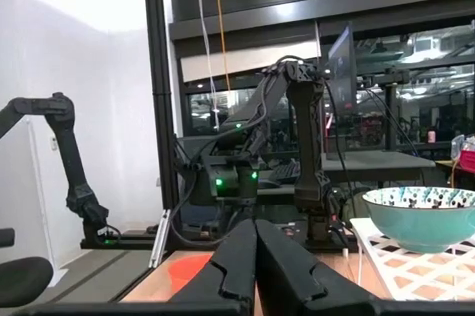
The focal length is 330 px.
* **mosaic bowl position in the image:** (x=427, y=216)
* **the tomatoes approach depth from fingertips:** no tomatoes in view
